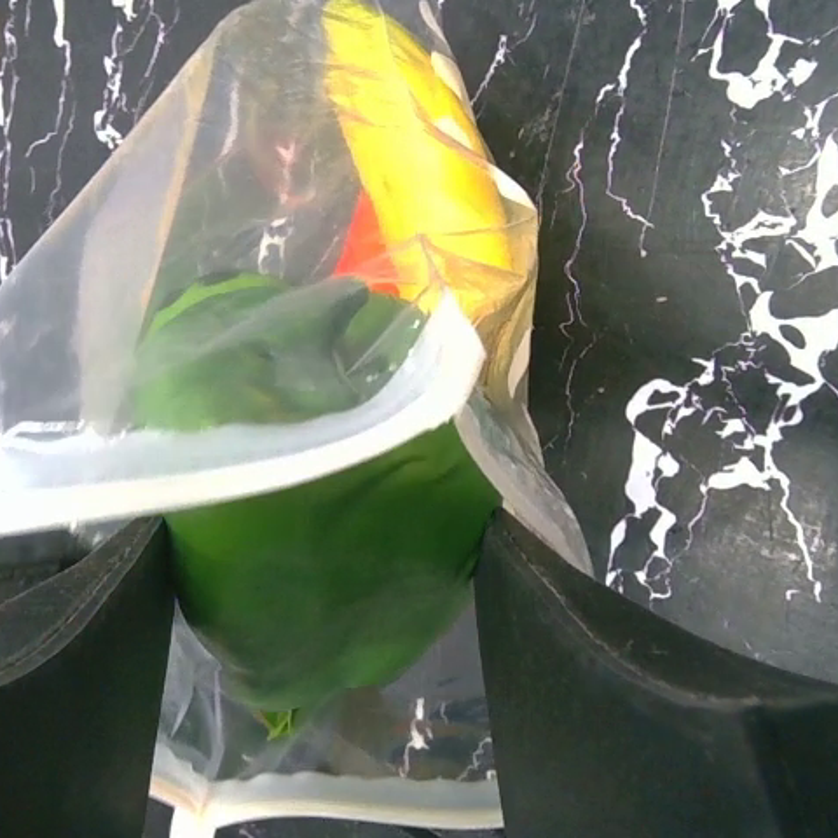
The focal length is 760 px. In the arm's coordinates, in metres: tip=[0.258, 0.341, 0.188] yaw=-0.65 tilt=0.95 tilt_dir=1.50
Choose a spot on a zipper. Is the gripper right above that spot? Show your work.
Zipper: pixel (173, 458)
Spot straight below the gripper: (328, 523)
Offset right in the image ~ 0.000 m
Offset up in the image ~ 0.018 m
Image right, in the arm's axes = (cos(yaw), sin(yaw)) = (cos(-0.65), sin(-0.65)) = (0.796, -0.605)
Image up, in the arm's axes = (-sin(yaw), cos(yaw)) = (0.605, 0.796)
Move = offset right * image right + offset up * image up = 0.000 * (0.796, -0.605) + 0.018 * (0.605, 0.796) = (0.011, 0.014) m
Goal = tip + move = (0.258, 0.341) + (0.011, 0.014) = (0.269, 0.355) m
Distance to move = sqrt(0.011**2 + 0.014**2) = 0.018 m
Lined up (within 0.02 m)? 0.018 < 0.02, so yes
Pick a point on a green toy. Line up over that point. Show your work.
Green toy: pixel (337, 515)
Spot straight below the gripper: (328, 523)
Offset right in the image ~ 0.017 m
Offset up in the image ~ 0.008 m
Image right, in the arm's axes = (cos(yaw), sin(yaw)) = (cos(-0.65), sin(-0.65)) = (0.796, -0.605)
Image up, in the arm's axes = (-sin(yaw), cos(yaw)) = (0.605, 0.796)
Move = offset right * image right + offset up * image up = 0.017 * (0.796, -0.605) + 0.008 * (0.605, 0.796) = (0.018, -0.004) m
Goal = tip + move = (0.258, 0.341) + (0.018, -0.004) = (0.276, 0.337) m
Distance to move = sqrt(0.018**2 + (-0.004)**2) = 0.018 m
Already lined up (within 0.02 m)? 0.018 < 0.02, so yes
